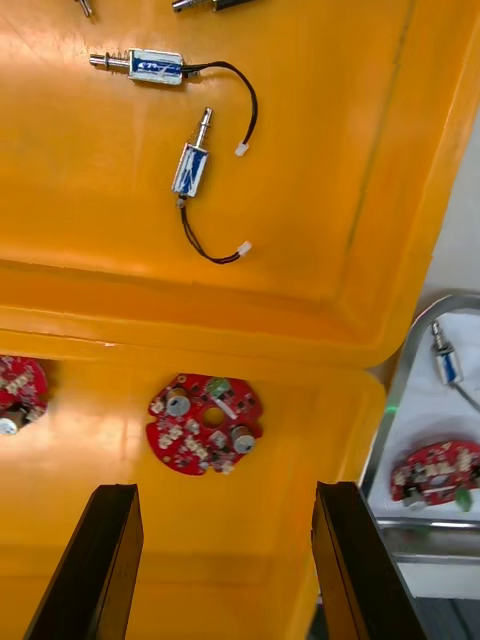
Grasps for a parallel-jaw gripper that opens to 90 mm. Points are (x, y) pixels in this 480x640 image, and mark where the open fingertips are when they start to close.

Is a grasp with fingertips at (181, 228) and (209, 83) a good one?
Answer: No

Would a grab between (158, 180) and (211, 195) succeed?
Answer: Yes

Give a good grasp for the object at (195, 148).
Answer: [[165, 148], [221, 170]]

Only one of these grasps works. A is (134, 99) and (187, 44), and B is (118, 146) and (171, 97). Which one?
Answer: A

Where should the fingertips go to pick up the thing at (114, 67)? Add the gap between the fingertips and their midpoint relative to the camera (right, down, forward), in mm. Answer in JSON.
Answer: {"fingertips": [[167, 113], [204, 38]], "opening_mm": 46, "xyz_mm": [-26, -138, 230]}

